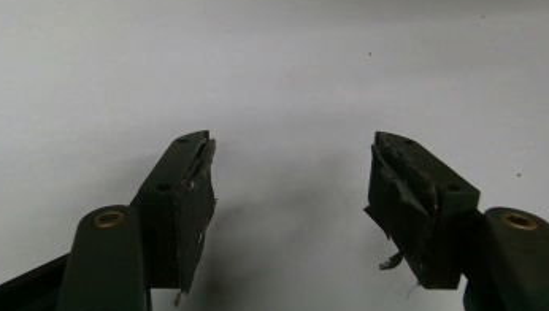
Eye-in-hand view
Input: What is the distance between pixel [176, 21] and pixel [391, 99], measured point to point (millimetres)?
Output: 107 millimetres or so.
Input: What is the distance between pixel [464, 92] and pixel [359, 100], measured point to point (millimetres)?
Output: 57 millimetres or so.
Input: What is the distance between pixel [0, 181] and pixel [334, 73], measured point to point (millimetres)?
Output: 138 millimetres or so.
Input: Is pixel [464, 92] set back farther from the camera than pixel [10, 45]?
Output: yes
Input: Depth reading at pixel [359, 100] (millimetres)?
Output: Somewhere near 156 millimetres.
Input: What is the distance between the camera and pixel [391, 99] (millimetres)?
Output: I'd estimate 160 millimetres.
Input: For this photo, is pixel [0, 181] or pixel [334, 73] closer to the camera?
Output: pixel [0, 181]
